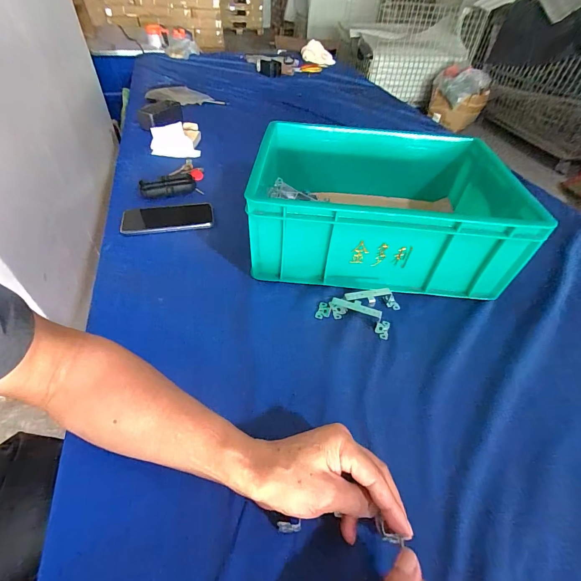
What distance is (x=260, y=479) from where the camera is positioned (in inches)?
10.23

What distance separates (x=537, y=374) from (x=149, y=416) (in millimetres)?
470

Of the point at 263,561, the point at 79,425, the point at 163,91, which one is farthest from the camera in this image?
the point at 163,91

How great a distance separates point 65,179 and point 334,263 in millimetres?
1083

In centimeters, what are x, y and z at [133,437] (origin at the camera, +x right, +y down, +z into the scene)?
(-14.7, 13.7, 29.6)

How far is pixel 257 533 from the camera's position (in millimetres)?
288

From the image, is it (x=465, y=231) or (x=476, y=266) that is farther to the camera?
(x=476, y=266)

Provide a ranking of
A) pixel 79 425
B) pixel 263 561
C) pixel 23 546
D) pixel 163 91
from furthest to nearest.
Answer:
pixel 163 91, pixel 23 546, pixel 79 425, pixel 263 561

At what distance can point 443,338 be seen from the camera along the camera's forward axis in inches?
17.72

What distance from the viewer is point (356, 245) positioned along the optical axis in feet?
1.472

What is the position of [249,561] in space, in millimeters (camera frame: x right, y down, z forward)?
(-36, 238, 278)

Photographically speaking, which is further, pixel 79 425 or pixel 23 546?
pixel 23 546

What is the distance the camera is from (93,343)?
327mm

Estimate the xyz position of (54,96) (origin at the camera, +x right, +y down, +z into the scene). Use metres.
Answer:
(-0.819, -0.671, 1.095)

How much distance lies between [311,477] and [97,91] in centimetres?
192.1

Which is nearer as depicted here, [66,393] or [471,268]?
[66,393]

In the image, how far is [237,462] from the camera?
270 mm

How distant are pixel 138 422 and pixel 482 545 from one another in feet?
1.087

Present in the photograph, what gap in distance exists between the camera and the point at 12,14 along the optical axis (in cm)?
91.5

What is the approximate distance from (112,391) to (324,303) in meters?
0.295

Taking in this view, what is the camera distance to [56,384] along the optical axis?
303 millimetres

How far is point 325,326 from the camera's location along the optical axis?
18.01 inches

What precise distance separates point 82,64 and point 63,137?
0.528m
